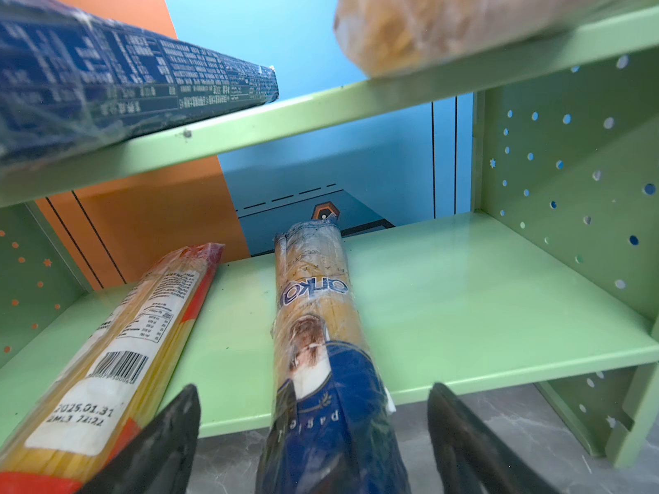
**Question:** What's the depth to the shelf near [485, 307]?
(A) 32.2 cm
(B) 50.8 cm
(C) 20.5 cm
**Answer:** (C) 20.5 cm

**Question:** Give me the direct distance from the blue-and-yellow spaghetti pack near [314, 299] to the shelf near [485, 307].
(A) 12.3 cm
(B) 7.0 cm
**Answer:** (A) 12.3 cm

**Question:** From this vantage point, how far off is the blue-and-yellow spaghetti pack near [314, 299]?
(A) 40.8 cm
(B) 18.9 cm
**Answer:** (B) 18.9 cm

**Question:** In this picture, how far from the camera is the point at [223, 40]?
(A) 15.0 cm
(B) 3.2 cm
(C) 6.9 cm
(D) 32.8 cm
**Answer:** (D) 32.8 cm

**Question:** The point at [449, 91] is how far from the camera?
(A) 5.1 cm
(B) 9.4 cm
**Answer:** (B) 9.4 cm

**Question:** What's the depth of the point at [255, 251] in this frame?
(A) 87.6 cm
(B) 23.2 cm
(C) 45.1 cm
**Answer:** (C) 45.1 cm

